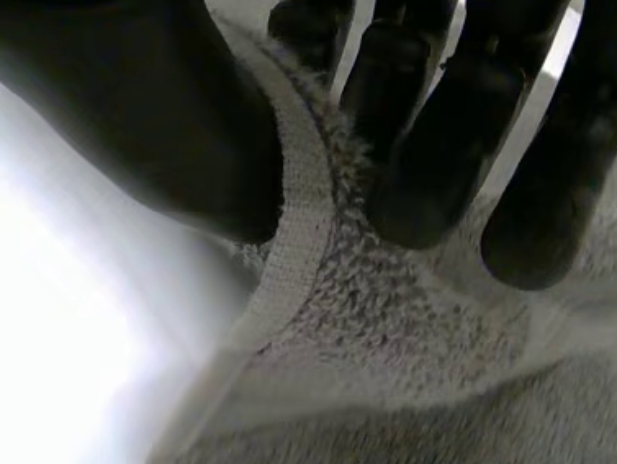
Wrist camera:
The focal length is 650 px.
Guess how far the surface at (177,361) is from the lens. Use cm. Digits only. 18.4
Is the surface at (54,177) less than 50 centimeters away from where the picture was taken? yep
Say the depth of the surface at (10,391). Use cm. Digits only. 16.7
depth from camera for the surface at (25,176)
Use cm. Digits only. 22.0
Work out how far the surface at (167,348) is from the surface at (177,361). Use cm. Digits only. 0.5
Can you tell how far the surface at (544,432) is from the camera? Use cm. Digits only. 19.9
Along the viewing direction, how far away is the surface at (35,233)? Use cm. Digits only. 20.4
